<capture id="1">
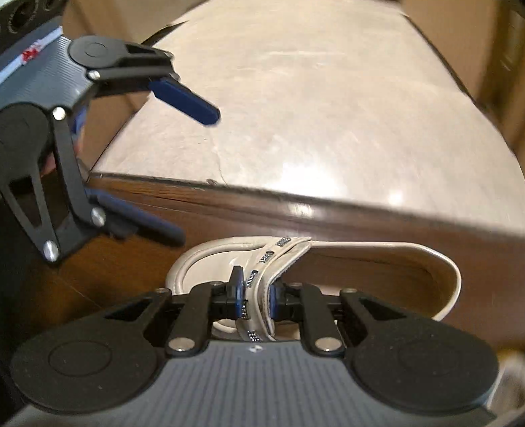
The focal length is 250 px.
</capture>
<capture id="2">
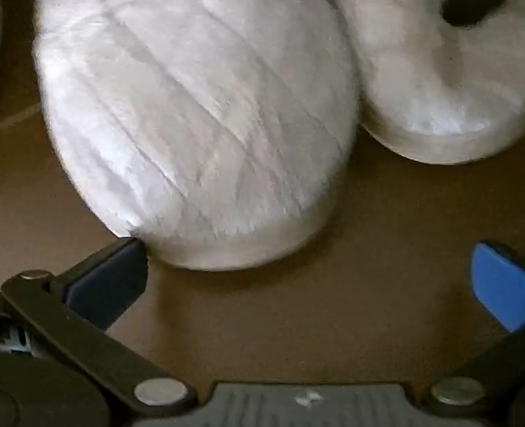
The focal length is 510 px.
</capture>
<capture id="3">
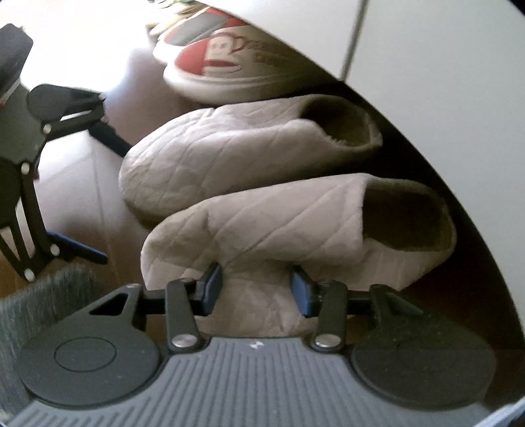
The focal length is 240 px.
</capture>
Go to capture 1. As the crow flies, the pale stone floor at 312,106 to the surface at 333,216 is 18.0 cm.
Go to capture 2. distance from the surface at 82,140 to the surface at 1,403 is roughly 10.8 cm
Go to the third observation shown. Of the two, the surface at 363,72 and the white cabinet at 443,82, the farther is the surface at 363,72.
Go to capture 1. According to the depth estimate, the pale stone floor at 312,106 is 34.0 cm from the camera.
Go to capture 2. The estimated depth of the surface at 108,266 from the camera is 12.1 cm.
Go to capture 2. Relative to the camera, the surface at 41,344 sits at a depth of 8.3 cm.
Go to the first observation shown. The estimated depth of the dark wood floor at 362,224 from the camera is 24.4 cm.
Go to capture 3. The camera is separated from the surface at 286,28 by 14.1 cm.
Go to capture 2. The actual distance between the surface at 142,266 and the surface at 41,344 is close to 5.8 cm.
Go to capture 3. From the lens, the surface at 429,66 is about 7.2 cm away.
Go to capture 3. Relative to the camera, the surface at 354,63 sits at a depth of 11.1 cm.
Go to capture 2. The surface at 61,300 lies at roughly 10.1 cm from the camera.
